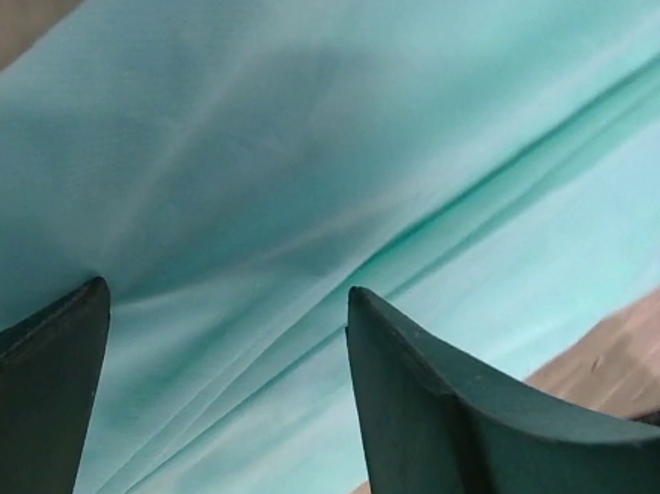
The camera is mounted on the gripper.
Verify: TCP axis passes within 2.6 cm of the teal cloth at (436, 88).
No
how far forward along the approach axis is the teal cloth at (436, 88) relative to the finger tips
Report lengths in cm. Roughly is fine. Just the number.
5
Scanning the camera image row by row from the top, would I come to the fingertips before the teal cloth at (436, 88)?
No
